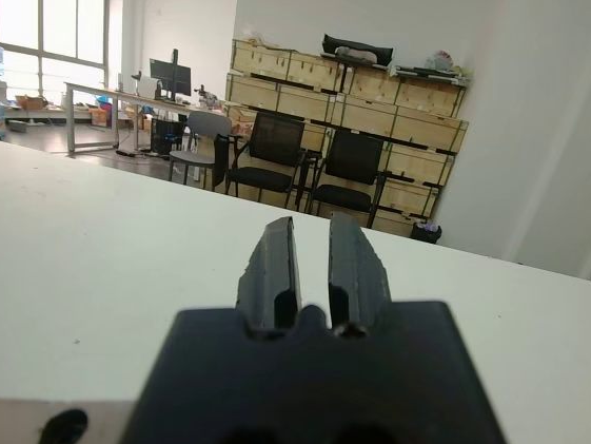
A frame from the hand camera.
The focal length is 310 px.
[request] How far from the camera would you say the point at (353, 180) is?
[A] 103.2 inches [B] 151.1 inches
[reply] A
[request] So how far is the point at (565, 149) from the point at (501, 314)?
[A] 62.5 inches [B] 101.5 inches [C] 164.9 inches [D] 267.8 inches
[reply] B
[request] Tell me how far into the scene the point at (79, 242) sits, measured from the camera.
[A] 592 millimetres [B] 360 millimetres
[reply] B
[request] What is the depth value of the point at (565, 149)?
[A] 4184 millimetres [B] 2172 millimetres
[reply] B
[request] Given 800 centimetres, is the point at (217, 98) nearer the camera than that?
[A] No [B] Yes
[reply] B
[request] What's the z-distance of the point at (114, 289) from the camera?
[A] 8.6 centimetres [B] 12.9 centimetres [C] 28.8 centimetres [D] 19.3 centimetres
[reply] C
